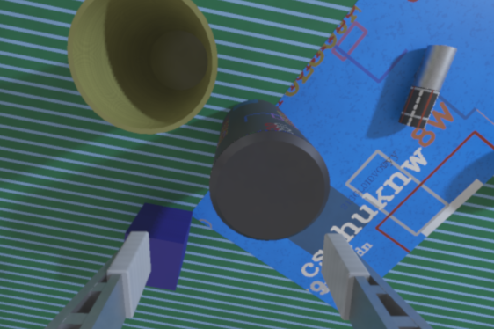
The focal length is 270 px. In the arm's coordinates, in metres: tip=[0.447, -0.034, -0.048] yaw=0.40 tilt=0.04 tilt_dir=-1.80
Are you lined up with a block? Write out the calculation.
Block: at (163, 242)
Going straight down, the gripper lands at: (236, 211)
Offset right in the picture: about -0.062 m
Offset up in the picture: about -0.075 m
Picture right, in the arm's axes = (cos(yaw), sin(yaw)) = (cos(0.40), sin(0.40)) = (0.921, 0.389)
Picture up, in the arm's axes = (-sin(yaw), cos(yaw)) = (-0.389, 0.921)
Move = offset right * picture right + offset up * picture up = -0.062 * (0.921, 0.389) + (-0.075) * (-0.389, 0.921) = (-0.028, -0.093) m
New position = tip + move = (0.447, -0.034) + (-0.028, -0.093) = (0.419, -0.127) m
Distance to move = sqrt((-0.028)^2 + (-0.093)^2) = 0.097 m
Lined up (within 0.02 m)? 0.097 >= 0.02, so no
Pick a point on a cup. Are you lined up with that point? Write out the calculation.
Cup: at (142, 55)
Going straight down, the gripper lands at: (236, 211)
Offset right in the picture: about -0.080 m
Offset up in the picture: about 0.083 m
Picture right, in the arm's axes = (cos(yaw), sin(yaw)) = (cos(0.40), sin(0.40)) = (0.921, 0.389)
Picture up, in the arm's axes = (-sin(yaw), cos(yaw)) = (-0.389, 0.921)
Move = offset right * picture right + offset up * picture up = -0.080 * (0.921, 0.389) + 0.083 * (-0.389, 0.921) = (-0.106, 0.045) m
New position = tip + move = (0.447, -0.034) + (-0.106, 0.045) = (0.341, 0.011) m
Distance to move = sqrt((-0.106)^2 + 0.045^2) = 0.115 m
Lined up (within 0.02 m)? 0.115 >= 0.02, so no
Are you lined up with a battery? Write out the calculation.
Battery: at (427, 85)
Going straight down, the gripper lands at: (236, 211)
Offset right in the picture: about 0.161 m
Offset up in the picture: about 0.060 m
Picture right, in the arm's axes = (cos(yaw), sin(yaw)) = (cos(0.40), sin(0.40)) = (0.921, 0.389)
Picture up, in the arm's axes = (-sin(yaw), cos(yaw)) = (-0.389, 0.921)
Move = offset right * picture right + offset up * picture up = 0.161 * (0.921, 0.389) + 0.060 * (-0.389, 0.921) = (0.125, 0.118) m
New position = tip + move = (0.447, -0.034) + (0.125, 0.118) = (0.572, 0.084) m
Distance to move = sqrt(0.125^2 + 0.118^2) = 0.172 m
Lined up (within 0.02 m)? 0.172 >= 0.02, so no
